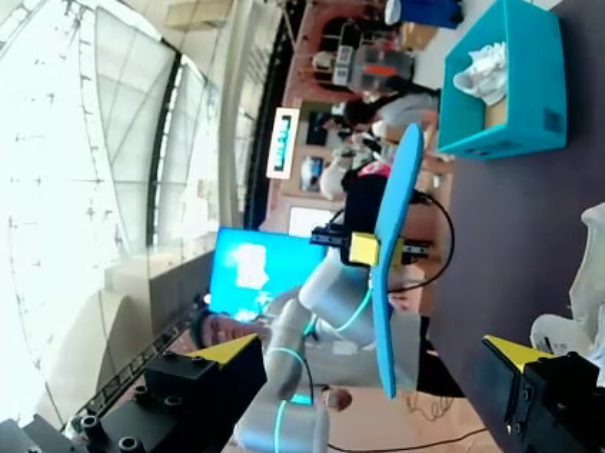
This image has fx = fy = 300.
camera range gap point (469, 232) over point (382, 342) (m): 0.5
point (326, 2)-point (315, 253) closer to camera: point (315, 253)
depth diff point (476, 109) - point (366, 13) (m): -4.5
